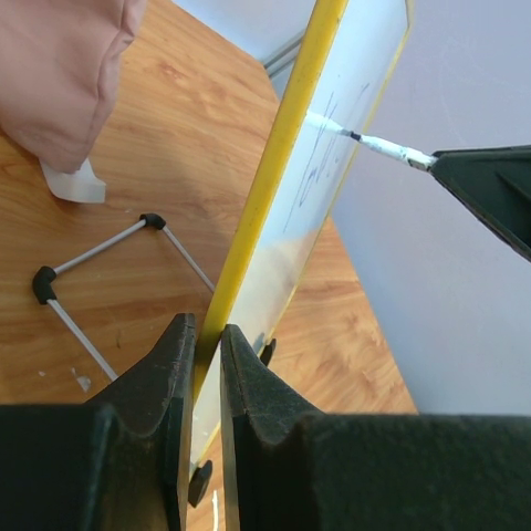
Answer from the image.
toward the marker at (420,160), the camera-relative depth direction for the whiteboard at (284,187): farther
As viewed by the camera, the gripper fingers sit, relative to the marker at (420,160), on the left.
In image terms, to be aligned with the gripper, the whiteboard at (284,187) must travel to the left.
